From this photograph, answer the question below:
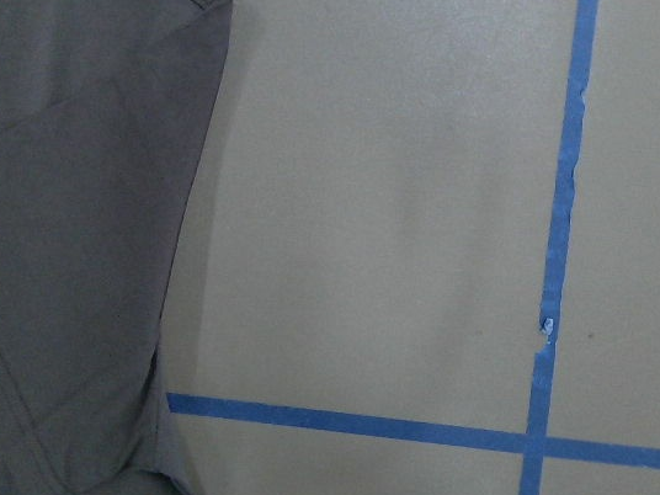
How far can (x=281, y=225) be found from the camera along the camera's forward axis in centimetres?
28.5

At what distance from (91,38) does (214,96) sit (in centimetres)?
6.9

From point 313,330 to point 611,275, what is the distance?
0.150m

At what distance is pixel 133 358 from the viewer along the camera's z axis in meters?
0.283

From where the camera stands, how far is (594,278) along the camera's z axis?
0.280 meters

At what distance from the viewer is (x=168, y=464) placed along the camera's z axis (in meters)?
0.287

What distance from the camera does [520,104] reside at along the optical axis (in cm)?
28.0

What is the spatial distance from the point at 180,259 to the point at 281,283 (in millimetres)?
52

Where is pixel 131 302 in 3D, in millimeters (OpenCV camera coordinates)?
(-98, 27, 283)

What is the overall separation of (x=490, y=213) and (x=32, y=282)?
0.755 feet

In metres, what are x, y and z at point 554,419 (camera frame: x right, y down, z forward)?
(0.111, 0.085, 0.282)

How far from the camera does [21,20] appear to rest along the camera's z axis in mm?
286

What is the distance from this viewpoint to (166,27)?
0.285 meters

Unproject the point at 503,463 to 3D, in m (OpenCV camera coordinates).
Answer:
(0.086, 0.107, 0.283)

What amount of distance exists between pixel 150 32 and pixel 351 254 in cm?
15.0

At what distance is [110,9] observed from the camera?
0.286 meters

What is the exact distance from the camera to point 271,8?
0.931 feet

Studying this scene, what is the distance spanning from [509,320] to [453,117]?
105mm
